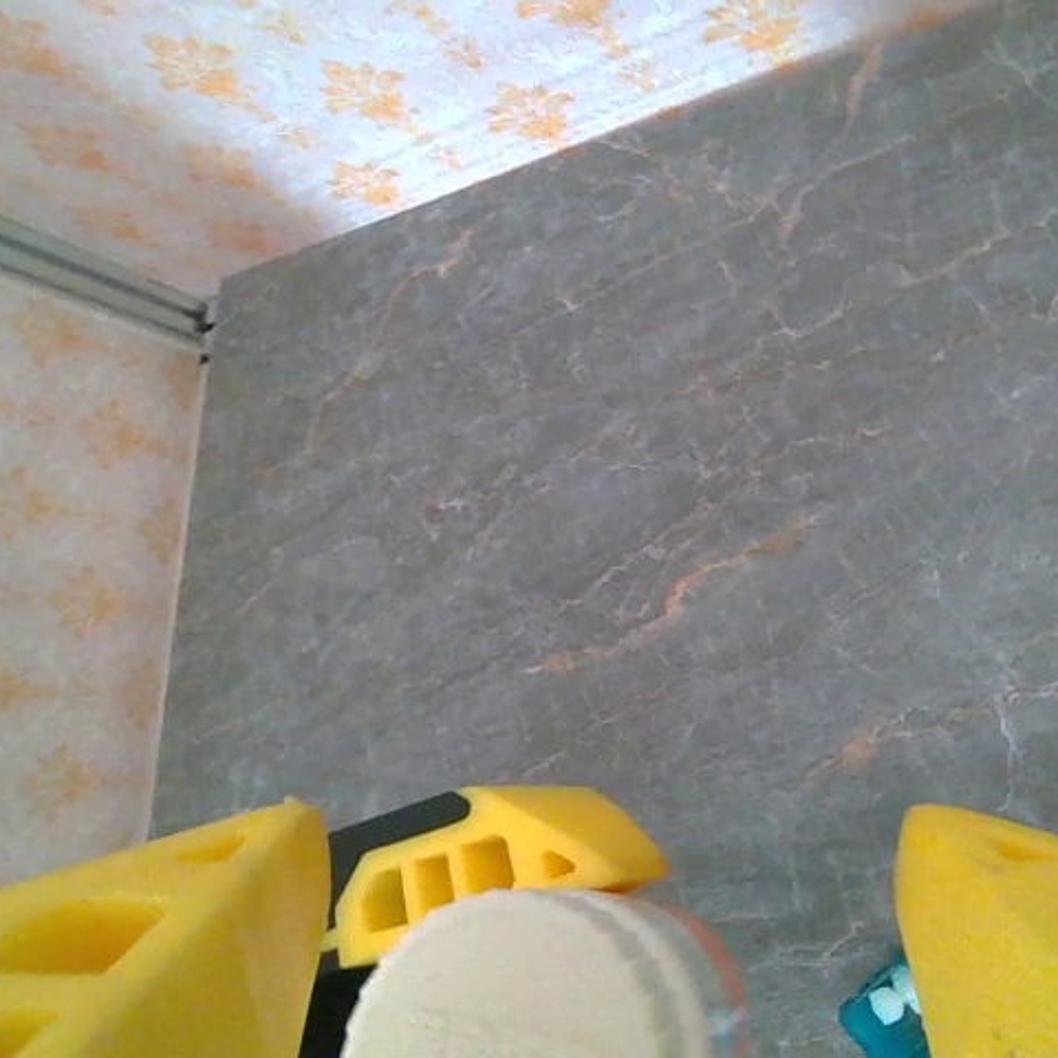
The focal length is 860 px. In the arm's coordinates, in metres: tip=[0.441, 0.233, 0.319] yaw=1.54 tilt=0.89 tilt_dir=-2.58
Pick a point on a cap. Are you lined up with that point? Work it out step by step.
Cap: pixel (538, 979)
Spot straight below the gripper: (1045, 765)
Gap right in the picture ≈ -0.015 m
Gap up in the picture ≈ -0.017 m
Picture right, in the arm's axes = (cos(yaw), sin(yaw)) = (cos(1.54), sin(1.54)) = (0.031, 1.000)
Picture up, in the arm's axes = (-sin(yaw), cos(yaw)) = (-1.000, 0.031)
Move = gap right × picture right + gap up × picture up = -0.015 × (0.031, 1.000) + (-0.017) × (-1.000, 0.031) = (0.017, -0.016) m
Target = tip + move = (0.441, 0.233) + (0.017, -0.016) = (0.458, 0.217) m
Distance to move = √(0.017² + (-0.016)²) = 0.023 m
Lined up (within 0.02 m)? 0.023 ≥ 0.02, so no
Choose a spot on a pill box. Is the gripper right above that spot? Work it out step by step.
Pill box: pixel (882, 1017)
Spot straight below the gripper: (1045, 765)
Gap right in the picture ≈ -0.068 m
Gap up in the picture ≈ -0.097 m
Picture right, in the arm's axes = (cos(yaw), sin(yaw)) = (cos(1.54), sin(1.54)) = (0.031, 1.000)
Picture up, in the arm's axes = (-sin(yaw), cos(yaw)) = (-1.000, 0.031)
Move = gap right × picture right + gap up × picture up = -0.068 × (0.031, 1.000) + (-0.097) × (-1.000, 0.031) = (0.095, -0.071) m
Target = tip + move = (0.441, 0.233) + (0.095, -0.071) = (0.536, 0.162) m
Distance to move = √(0.095² + (-0.071)²) = 0.119 m
Lined up (within 0.02 m)? 0.119 ≥ 0.02, so no
